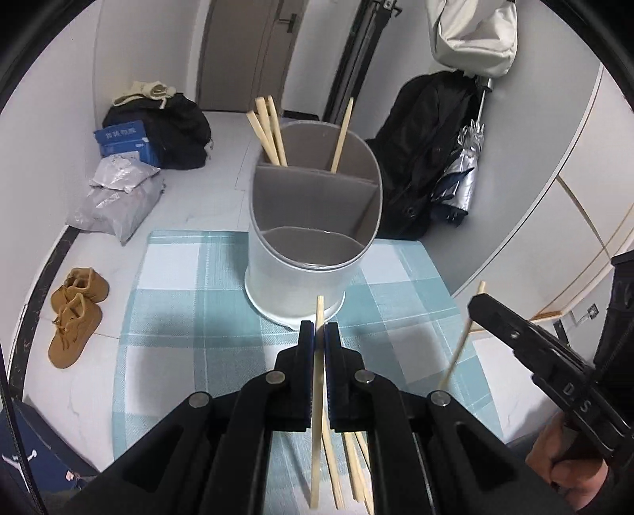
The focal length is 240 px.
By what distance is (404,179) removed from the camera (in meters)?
0.44

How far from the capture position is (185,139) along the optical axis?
93.7cm

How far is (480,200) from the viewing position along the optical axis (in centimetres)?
39.1

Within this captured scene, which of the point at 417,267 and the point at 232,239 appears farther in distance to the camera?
the point at 417,267

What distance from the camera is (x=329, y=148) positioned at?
20.7 centimetres

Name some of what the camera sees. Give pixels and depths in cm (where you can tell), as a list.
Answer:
- silver umbrella [464,174]: 36.8 cm
- black coat [428,139]: 36.6 cm
- grey utensil holder [313,238]: 19.2 cm
- teal checked tablecloth [178,317]: 22.5 cm
- blue box [123,139]
- black bag [174,127]: 85.8 cm

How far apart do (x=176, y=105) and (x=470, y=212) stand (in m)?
1.22

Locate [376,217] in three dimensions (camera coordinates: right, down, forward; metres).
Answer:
(0.050, -0.044, 0.196)

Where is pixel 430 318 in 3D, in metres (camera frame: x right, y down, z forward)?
(0.158, 0.067, 0.309)

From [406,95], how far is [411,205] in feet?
0.90

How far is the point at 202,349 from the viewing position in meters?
0.21

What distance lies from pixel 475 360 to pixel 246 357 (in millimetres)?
302

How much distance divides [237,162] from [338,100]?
39.96 inches

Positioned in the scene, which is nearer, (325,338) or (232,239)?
(325,338)

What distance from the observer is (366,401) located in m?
0.07

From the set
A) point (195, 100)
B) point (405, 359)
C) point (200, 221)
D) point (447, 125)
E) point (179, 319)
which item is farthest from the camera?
point (195, 100)

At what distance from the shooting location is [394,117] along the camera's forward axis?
0.49 metres

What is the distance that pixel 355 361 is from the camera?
91mm
